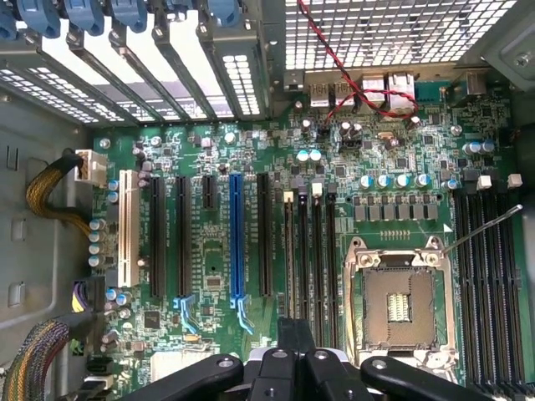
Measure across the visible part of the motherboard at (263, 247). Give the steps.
Real size ≈ 31.9 cm
Edges: (90, 257), (521, 234)
Apparent size = √((521 − 90)² + (257 − 234)²) = 432 px
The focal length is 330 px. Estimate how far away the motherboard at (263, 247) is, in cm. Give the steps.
Distance = focal length × real size / apparent size = 330 × 31.9 / 432 = 24.4 cm
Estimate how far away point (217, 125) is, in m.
0.259
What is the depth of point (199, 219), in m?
0.254
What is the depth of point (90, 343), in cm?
23.3
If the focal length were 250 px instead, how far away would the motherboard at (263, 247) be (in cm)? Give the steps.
Distance = focal length × real size / apparent size = 250 × 31.9 / 432 = 18.5 cm
